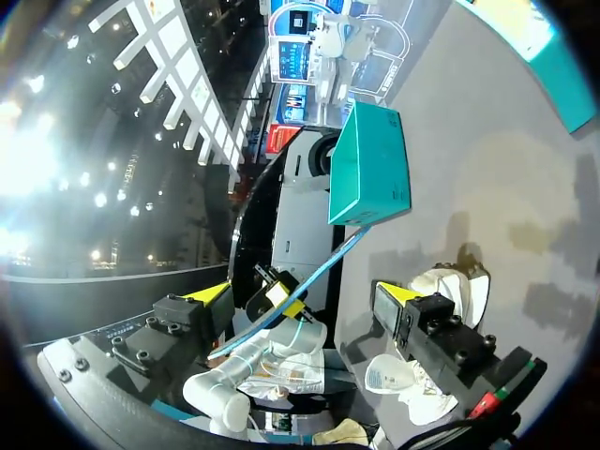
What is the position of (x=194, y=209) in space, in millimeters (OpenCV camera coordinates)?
(-3096, -192, 5010)

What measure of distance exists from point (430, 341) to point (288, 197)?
274.2 cm

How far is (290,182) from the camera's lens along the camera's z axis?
2.801 m

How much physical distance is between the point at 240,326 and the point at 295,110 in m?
6.363

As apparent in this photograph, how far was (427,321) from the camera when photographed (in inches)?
2.39

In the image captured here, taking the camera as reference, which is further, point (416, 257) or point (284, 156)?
point (284, 156)

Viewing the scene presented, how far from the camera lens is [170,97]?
10.725 feet

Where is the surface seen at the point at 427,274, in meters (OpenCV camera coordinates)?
(0.160, 0.076, 0.216)

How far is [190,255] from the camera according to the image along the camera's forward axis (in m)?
5.000

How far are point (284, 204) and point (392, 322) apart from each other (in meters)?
2.679

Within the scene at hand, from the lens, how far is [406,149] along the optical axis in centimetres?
45.9

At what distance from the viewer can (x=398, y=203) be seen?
434mm

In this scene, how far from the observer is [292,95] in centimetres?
604.5

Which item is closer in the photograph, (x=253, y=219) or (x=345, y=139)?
(x=345, y=139)

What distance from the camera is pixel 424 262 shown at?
0.355 meters

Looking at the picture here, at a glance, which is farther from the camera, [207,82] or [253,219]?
[207,82]

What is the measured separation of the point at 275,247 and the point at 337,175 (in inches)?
77.94
